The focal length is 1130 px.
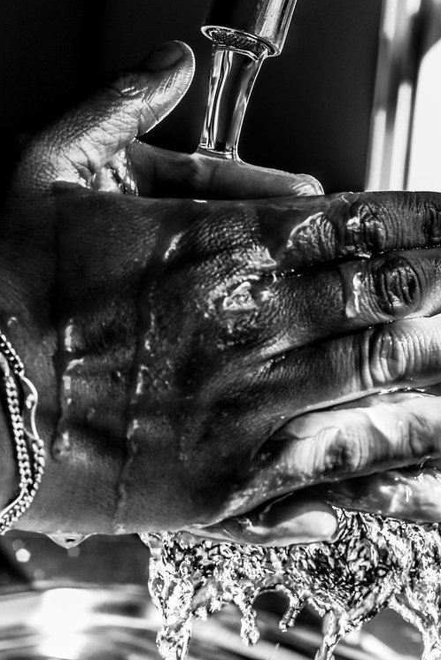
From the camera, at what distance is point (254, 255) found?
0.43 m

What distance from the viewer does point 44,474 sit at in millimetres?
432

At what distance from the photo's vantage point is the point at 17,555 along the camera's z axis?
1.03m

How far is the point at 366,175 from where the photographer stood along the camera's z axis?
134cm

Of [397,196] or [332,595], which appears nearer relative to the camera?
[397,196]

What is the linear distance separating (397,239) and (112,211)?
0.11 meters

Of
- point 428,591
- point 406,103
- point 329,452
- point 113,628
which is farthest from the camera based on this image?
point 406,103

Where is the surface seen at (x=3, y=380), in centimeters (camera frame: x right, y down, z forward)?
(-8, 2, 42)

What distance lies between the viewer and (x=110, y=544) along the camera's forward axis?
3.48 ft

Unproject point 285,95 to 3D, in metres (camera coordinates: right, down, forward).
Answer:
(0.07, -0.27, 1.27)

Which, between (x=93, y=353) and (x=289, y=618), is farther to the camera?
(x=289, y=618)

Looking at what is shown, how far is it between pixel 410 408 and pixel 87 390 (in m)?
0.12

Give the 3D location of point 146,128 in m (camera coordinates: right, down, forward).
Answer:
(-0.03, -0.09, 0.50)

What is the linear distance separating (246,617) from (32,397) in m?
0.18

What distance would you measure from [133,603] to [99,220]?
61cm

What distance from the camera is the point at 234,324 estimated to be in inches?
16.8

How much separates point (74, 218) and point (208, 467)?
113 millimetres

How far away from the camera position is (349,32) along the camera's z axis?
4.31ft

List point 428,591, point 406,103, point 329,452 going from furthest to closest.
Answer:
point 406,103 → point 428,591 → point 329,452

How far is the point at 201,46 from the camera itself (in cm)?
124

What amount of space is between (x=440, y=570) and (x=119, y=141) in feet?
0.79

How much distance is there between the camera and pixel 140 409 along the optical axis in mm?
427

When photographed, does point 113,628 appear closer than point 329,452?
No
